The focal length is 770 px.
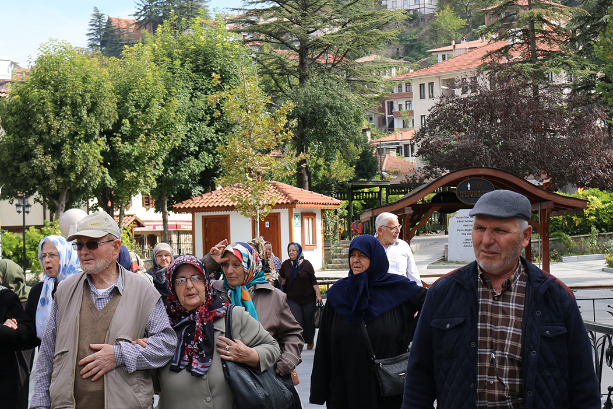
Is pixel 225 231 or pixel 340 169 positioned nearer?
pixel 225 231

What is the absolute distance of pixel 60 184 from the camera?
34702 millimetres

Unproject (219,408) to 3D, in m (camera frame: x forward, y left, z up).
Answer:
(4.04, 0.46, -1.07)

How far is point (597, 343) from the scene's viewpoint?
6.63 meters

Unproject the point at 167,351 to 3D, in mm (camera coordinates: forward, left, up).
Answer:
(4054, 735, -776)

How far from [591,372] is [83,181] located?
33.0m

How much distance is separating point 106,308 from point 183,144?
119 feet

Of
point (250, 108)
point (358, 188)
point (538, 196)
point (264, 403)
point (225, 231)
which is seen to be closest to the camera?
point (264, 403)

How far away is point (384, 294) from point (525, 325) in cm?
210

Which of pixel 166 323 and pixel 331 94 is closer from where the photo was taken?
pixel 166 323

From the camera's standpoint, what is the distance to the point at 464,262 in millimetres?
27028

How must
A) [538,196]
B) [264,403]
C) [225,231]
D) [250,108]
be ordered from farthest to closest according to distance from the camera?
[225,231] > [250,108] > [538,196] > [264,403]

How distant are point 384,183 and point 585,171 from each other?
12312mm

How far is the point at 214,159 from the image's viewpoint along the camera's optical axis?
4102 cm

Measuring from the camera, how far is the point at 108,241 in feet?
13.6

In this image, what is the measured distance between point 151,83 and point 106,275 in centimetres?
3471

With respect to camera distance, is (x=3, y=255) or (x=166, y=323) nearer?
(x=166, y=323)

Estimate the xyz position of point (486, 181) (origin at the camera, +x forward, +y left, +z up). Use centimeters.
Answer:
(1547, -354, 46)

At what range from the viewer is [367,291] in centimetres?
515

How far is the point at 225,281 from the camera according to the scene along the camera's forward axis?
17.3 ft

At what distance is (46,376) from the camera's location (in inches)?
161

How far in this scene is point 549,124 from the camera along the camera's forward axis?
38041 mm

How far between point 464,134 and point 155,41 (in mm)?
17810
